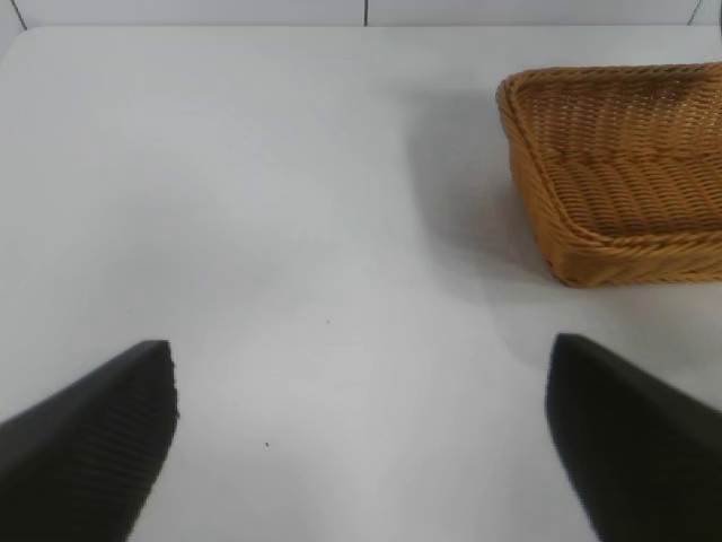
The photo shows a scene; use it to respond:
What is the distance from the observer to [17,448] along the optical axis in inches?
3.01

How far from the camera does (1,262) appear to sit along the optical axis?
17.73 inches

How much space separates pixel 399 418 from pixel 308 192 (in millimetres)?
219

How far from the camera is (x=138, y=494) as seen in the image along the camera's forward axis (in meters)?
0.106

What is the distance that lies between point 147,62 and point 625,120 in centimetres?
48.0

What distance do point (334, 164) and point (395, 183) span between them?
6.0 cm

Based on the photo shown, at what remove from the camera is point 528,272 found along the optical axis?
1.511ft

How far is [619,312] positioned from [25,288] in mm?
444

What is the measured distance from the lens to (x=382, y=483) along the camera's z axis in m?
0.354

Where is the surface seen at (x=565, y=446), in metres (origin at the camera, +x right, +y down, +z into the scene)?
(0.039, 0.038, 0.116)

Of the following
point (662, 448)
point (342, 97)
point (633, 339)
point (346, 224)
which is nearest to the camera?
point (662, 448)

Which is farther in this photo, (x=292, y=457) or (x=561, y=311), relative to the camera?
(x=561, y=311)

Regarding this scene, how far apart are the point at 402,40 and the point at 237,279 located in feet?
1.209

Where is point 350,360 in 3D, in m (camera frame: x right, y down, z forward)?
(-0.012, 0.074, 0.406)

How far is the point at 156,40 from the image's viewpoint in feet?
2.124

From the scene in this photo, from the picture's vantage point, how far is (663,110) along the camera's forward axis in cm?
51.3

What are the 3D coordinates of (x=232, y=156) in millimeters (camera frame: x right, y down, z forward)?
(-123, -91, 534)

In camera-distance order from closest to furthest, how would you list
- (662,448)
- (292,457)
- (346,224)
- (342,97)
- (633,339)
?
(662,448)
(292,457)
(633,339)
(346,224)
(342,97)

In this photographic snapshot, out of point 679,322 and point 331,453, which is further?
point 679,322

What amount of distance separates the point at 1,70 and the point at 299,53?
305 millimetres

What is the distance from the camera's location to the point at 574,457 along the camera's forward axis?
112 millimetres

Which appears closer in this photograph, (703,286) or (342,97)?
(703,286)

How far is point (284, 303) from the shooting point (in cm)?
43.5
